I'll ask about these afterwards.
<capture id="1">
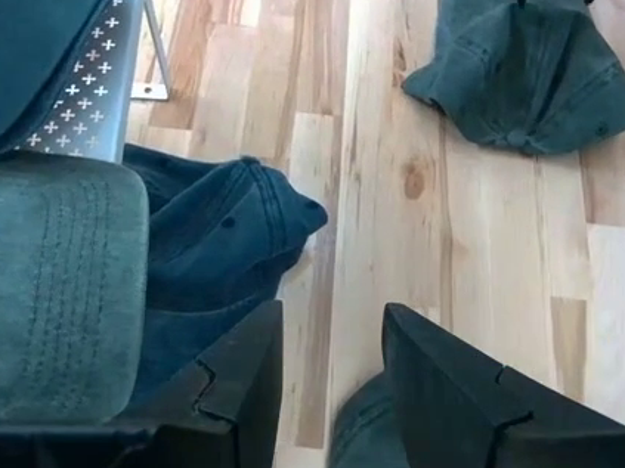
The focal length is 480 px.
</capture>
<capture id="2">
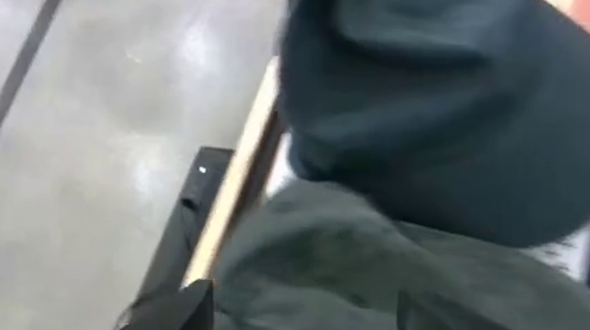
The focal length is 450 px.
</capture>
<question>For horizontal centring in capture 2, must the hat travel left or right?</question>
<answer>Left.</answer>
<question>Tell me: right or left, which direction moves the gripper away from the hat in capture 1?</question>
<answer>Left.</answer>
